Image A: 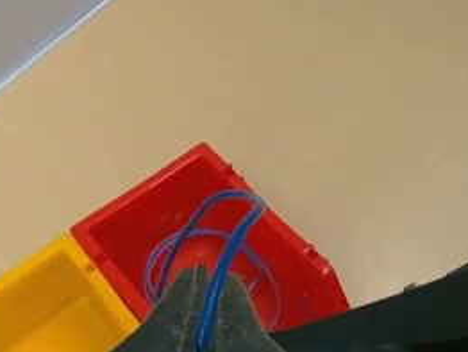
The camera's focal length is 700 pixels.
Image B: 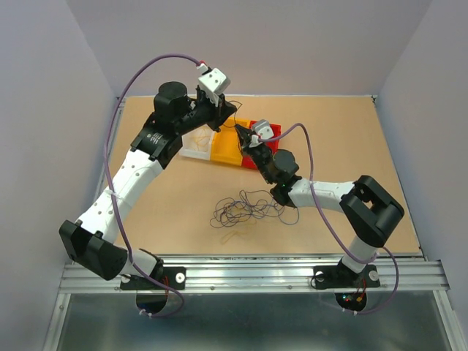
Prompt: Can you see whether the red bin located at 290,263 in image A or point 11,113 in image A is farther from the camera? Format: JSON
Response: {"answer": "point 11,113 in image A"}

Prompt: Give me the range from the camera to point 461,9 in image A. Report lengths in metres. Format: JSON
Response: {"answer_m": 0.700}

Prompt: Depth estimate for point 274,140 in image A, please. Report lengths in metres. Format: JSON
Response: {"answer_m": 0.622}

